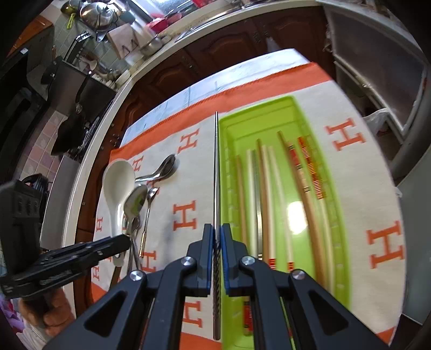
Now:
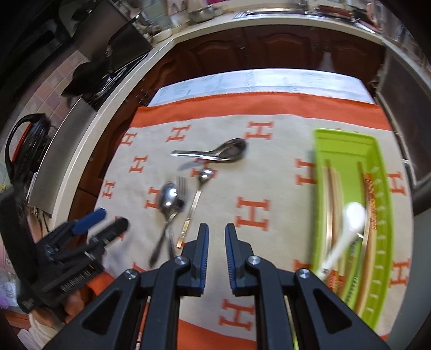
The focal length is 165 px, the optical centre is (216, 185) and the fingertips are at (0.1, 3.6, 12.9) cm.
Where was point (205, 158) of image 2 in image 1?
[150, 179]
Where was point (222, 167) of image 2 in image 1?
[163, 183]
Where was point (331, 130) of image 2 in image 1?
[237, 112]
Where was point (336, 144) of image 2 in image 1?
[253, 124]
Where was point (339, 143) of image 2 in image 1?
[256, 120]
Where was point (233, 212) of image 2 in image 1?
[171, 219]
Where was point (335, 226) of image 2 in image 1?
[264, 208]
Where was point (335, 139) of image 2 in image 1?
[248, 118]
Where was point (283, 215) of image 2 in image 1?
[208, 210]
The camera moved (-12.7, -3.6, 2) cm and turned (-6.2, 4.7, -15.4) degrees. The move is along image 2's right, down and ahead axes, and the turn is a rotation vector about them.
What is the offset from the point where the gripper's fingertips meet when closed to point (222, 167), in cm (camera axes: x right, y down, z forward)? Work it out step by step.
In image 1: (163, 183)
Lens distortion: small
With the camera's turn undone = (163, 183) rotated by (6.2, -4.7, 15.4) degrees = (152, 148)
Parallax in x = 152 - 222 = -70 px
Pixels from centre = 152 - 216 = -64 px
Depth = (focal length * move right - pixels from centre * move ahead) / parallax = (165 * (-12.7) - (-64) * 2) / (-70) = (-2095.5 - (-128)) / (-70) = -1967.5 / (-70) = 28.1 cm
Right of the camera = (x - centre x) * depth / focal length = (222 - 216) * 28.1 / 165 = 1.0 cm
Down from the camera = (y - centre y) * depth / focal length = (167 - 185) * 28.1 / 165 = -3.1 cm
Offset = (right, down, depth) - fingertips = (1.0, -3.1, 28.1) - (0.1, 3.6, 12.9) = (0.9, -6.7, 15.2) cm
Between the fingers? no
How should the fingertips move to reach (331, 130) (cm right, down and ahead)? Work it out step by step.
In image 1: (237, 112)
Lens distortion: too large to triangulate
Estimated depth: about 18.6 cm
Right of the camera: about 16.6 cm
Down from the camera: about -8.0 cm
Offset = (right, down, depth) - fingertips = (16.6, -8.0, 18.6) - (0.1, 3.6, 12.9) = (16.5, -11.6, 5.7) cm
Between the fingers? no
